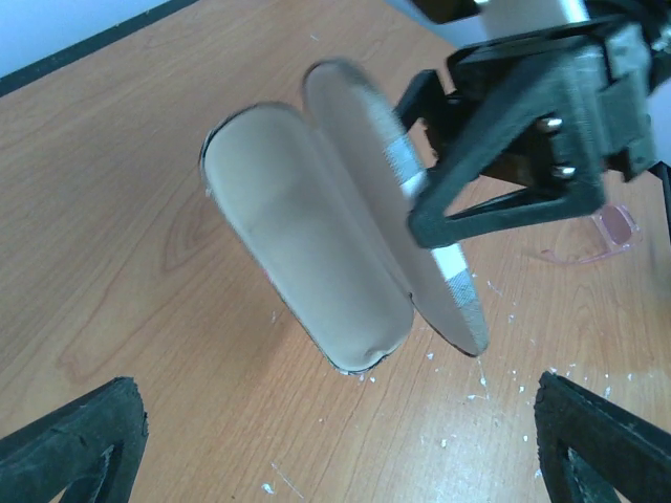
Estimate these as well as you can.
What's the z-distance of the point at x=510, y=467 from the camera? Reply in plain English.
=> Along the camera's viewing axis, the point at x=510, y=467 is 31.6cm out.
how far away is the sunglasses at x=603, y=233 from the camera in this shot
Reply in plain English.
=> The camera is separated from the sunglasses at x=603, y=233 by 52.2cm.
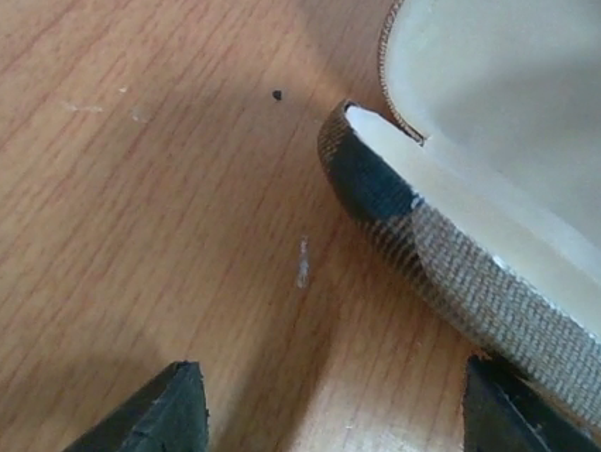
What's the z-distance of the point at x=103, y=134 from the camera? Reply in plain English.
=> Along the camera's viewing axis, the point at x=103, y=134 is 10.3cm out.
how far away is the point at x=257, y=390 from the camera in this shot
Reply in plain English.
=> The camera is separated from the point at x=257, y=390 by 10.7cm.
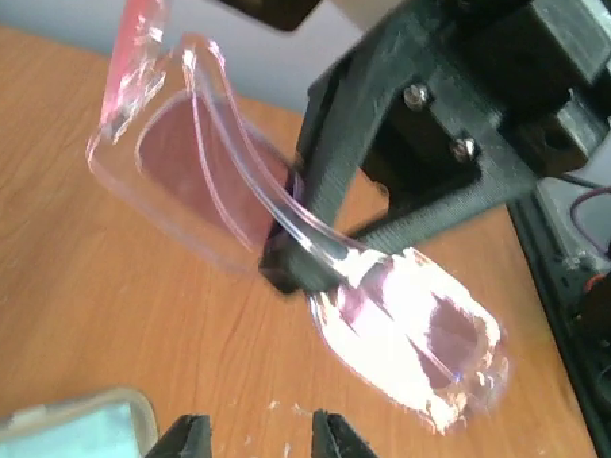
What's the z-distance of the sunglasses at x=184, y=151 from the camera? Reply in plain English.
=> Along the camera's viewing axis, the sunglasses at x=184, y=151 is 14.2cm out.
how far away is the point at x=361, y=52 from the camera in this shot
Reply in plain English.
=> The camera is separated from the point at x=361, y=52 by 16.9cm.
